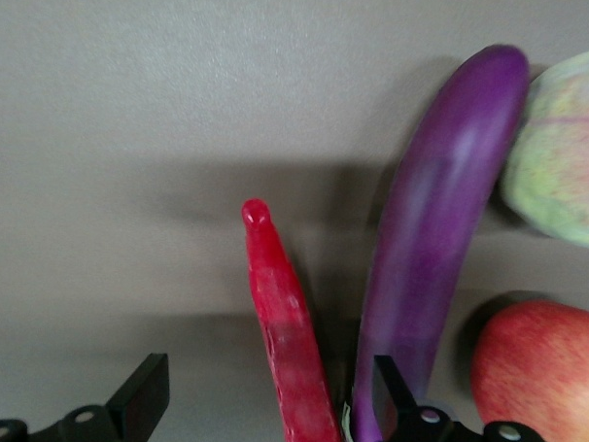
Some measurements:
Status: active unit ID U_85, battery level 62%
**Let me check the distance from pixel 30,294 to the chili at 287,351.**
That's roughly 5.2 inches.

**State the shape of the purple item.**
Long, slightly curved cylinder with a rounded end

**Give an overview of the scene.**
Several produce items rest on a plain grey surface, including a long purple eggplant, a red chili pepper and a red apple-like fruit. A pale green and pink rounded item is partly visible at the right edge. Two black gripper fingers reach in from the bottom of the view.

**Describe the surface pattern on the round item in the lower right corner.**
It is red with mottled, paler yellowish streaks and speckles.

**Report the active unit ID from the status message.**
U_85

**What's the straight distance from pixel 582,325 over to pixel 287,168?**
Approximately 5.8 inches.

